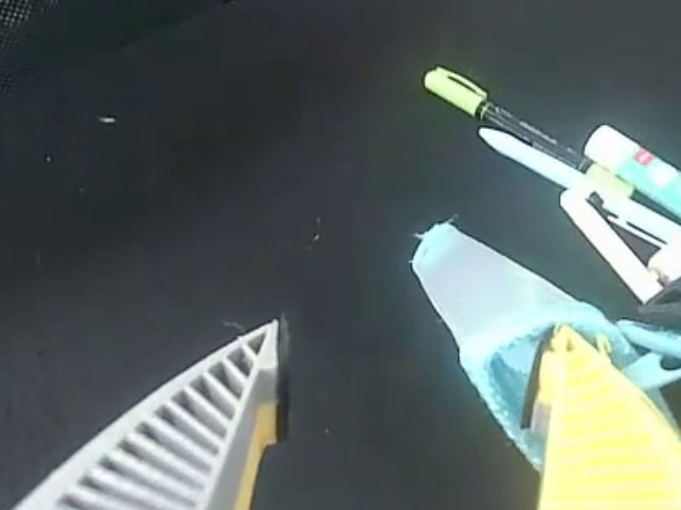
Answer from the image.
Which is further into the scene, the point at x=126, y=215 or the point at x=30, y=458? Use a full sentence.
Of the point at x=126, y=215 and the point at x=30, y=458, the one sitting further away is the point at x=126, y=215.
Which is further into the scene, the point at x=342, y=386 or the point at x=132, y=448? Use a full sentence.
Of the point at x=342, y=386 and the point at x=132, y=448, the one sitting further away is the point at x=342, y=386.
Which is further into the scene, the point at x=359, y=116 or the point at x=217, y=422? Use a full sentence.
Of the point at x=359, y=116 and the point at x=217, y=422, the one sitting further away is the point at x=359, y=116.
